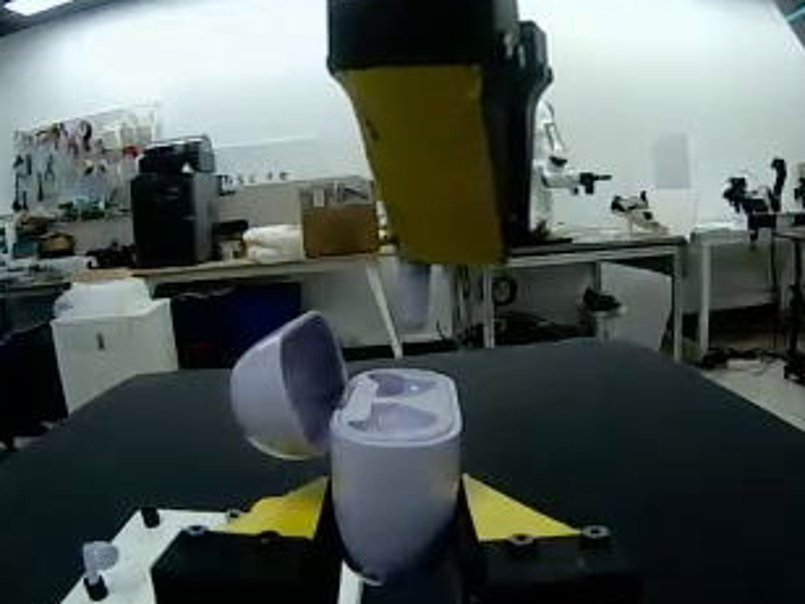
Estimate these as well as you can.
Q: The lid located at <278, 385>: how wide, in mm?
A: 23 millimetres
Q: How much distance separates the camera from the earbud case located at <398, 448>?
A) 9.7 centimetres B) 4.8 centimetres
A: A)
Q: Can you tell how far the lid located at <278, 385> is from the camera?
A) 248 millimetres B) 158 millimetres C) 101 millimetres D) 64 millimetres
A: C)
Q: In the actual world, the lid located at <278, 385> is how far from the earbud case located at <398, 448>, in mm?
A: 25 millimetres
